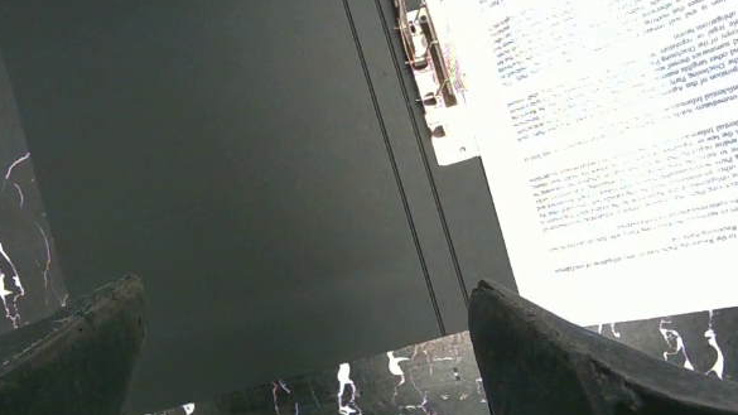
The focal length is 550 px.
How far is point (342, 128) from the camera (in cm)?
34.9
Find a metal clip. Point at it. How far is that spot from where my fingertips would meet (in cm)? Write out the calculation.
Where the fingertips would meet: pixel (305, 290), depth ≈ 14.9 cm
Metal clip: pixel (423, 23), depth ≈ 34.3 cm
Ahead = object depth - fingertip depth = 34.3 - 14.9 = 19.4 cm
Right of the fingertips ≈ 7.1 cm
Down from the fingertips ≈ -14.5 cm
Total distance = √(ahead² + right² + down²) = √(19.4² + 7.1² + (-14.5)²) = 25.2 cm
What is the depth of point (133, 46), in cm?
36.4
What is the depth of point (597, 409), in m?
0.083
